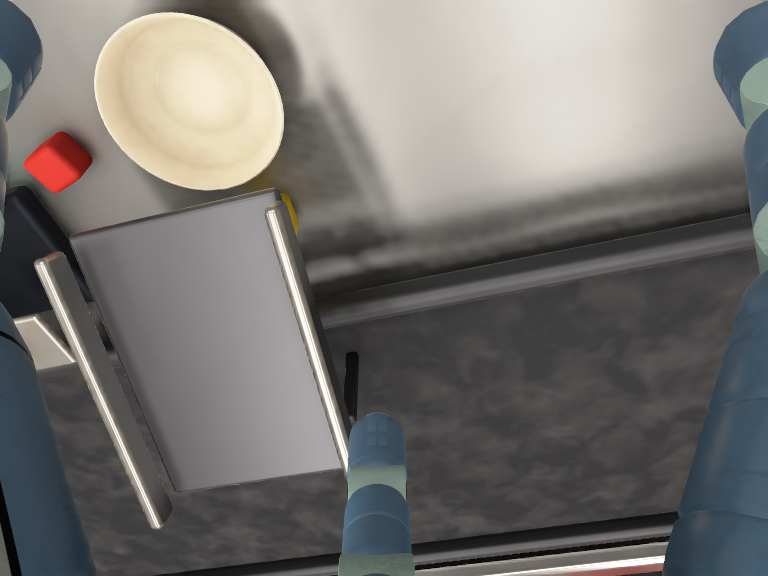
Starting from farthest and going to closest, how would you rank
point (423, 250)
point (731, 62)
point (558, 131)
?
point (423, 250) > point (558, 131) > point (731, 62)

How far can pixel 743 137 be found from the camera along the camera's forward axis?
1.607 feet

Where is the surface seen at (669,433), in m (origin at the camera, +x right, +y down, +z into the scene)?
(0.342, 0.174, 0.689)

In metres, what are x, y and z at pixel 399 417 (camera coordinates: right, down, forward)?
(0.018, 0.150, 0.665)

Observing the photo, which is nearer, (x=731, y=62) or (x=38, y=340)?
(x=731, y=62)

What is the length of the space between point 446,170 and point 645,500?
1.883 feet

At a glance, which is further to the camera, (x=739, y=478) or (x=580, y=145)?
(x=580, y=145)

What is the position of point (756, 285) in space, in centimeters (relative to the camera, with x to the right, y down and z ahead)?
(4.4, 0.0, 6.8)

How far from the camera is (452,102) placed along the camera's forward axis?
46.8 cm

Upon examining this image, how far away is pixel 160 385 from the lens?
1.538ft

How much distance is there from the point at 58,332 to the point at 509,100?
53.4 centimetres

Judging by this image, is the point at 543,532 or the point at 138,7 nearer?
the point at 138,7

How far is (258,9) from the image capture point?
0.42 m

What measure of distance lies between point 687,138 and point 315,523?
0.68m

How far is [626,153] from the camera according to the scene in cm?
49.9

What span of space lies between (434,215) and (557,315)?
15.5 cm

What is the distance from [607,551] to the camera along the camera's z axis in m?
0.96

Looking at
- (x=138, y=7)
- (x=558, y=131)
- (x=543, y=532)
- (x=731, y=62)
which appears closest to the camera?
(x=731, y=62)

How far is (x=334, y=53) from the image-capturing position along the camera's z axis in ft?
1.45

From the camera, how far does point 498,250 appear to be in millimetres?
568

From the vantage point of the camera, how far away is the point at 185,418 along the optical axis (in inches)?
18.80

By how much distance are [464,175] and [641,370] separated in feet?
0.97

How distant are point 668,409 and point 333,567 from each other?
549 millimetres
